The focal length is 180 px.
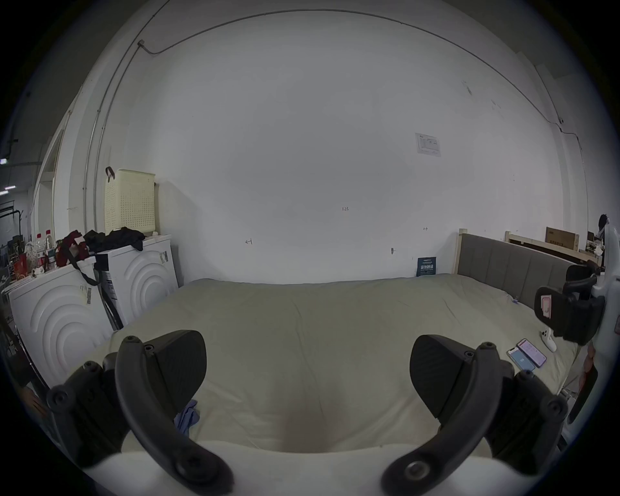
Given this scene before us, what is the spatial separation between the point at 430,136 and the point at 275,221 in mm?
1312

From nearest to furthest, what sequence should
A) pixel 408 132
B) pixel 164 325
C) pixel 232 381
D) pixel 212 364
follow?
1. pixel 232 381
2. pixel 212 364
3. pixel 164 325
4. pixel 408 132

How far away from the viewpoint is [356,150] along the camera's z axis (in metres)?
1.052

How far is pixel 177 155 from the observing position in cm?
104.3

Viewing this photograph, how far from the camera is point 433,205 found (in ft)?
3.637

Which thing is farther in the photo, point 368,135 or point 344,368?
point 368,135

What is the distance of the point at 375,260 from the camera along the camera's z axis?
1.183 m

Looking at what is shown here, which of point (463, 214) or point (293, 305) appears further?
point (463, 214)

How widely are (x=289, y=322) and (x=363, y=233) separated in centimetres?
74.2

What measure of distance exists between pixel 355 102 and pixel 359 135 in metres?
0.273

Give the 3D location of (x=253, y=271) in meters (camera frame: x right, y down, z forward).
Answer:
(-0.386, 0.153, 1.201)

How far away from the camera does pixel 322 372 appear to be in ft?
1.433

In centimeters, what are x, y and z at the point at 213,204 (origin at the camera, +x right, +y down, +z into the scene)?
(-66.4, -30.7, 112.1)

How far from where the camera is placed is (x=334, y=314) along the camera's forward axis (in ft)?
2.448

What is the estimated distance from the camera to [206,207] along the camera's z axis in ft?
3.688

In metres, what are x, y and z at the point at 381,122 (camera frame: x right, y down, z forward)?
(0.490, -0.875, 1.005)

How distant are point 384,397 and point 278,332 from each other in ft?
1.398

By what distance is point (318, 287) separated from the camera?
1048mm

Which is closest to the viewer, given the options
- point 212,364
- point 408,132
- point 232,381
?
point 232,381

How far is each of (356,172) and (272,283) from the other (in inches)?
35.99

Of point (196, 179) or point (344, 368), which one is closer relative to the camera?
point (344, 368)

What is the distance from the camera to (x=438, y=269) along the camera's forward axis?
1.194 metres

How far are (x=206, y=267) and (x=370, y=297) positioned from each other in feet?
3.685
